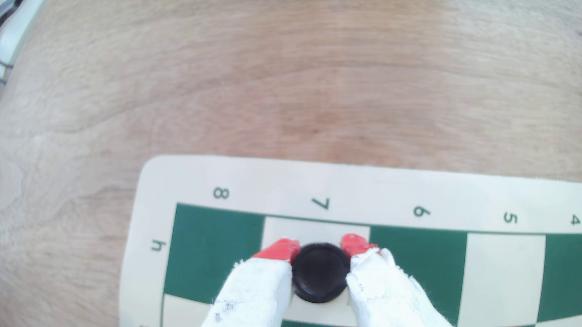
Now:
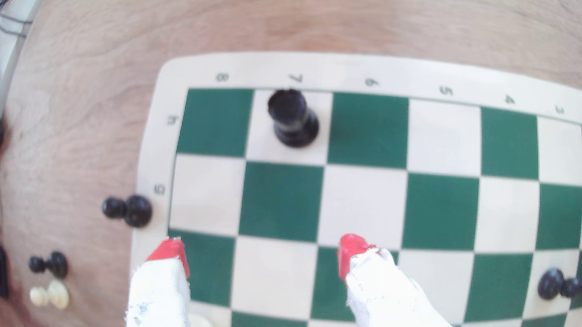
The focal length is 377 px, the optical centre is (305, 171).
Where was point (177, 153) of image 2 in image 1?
[165, 292]
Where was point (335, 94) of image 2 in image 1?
[373, 228]
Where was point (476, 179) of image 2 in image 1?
[530, 323]
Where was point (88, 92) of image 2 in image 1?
[60, 181]
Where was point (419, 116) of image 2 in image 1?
[478, 256]
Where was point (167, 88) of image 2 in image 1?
[151, 199]
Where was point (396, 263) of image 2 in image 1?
out of view
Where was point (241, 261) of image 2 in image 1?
out of view
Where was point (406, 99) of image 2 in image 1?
[464, 235]
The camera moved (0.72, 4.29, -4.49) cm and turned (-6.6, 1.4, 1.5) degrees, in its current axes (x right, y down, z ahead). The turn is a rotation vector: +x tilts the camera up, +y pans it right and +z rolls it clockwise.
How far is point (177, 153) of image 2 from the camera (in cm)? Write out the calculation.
Match in image 1: (165, 292)
Lens distortion: too large to triangulate
Depth by eye ≈ 18.4 cm
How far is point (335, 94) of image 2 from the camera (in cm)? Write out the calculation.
Match in image 1: (373, 228)
Lens distortion: small
Without the rotation = (373, 228) rotated by (6.6, -1.4, -1.5) degrees = (364, 182)
Shift in y = 182 - 94 = 88 px
Pixels from centre = 182 - 171 = 11 px
Depth = (focal length * move down - pixels from centre * move ahead) / shift = (377 * 4.29 - 11 * (-4.49)) / 88 = (1617.33 - (-49.39)) / 88 = 1666.72 / 88 = 18.9 cm
